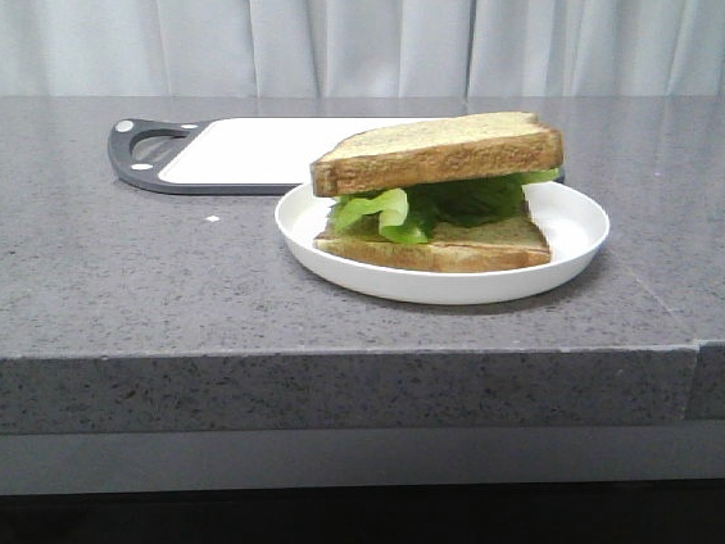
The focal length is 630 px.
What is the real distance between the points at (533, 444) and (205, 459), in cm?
15.9
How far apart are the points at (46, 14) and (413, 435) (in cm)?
80.1
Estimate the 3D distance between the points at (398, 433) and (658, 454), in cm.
13.1
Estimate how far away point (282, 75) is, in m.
0.831
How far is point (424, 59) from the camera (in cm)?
82.6
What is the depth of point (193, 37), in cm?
81.0
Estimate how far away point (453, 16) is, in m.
0.802
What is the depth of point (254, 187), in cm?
45.0
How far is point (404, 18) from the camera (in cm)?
81.8
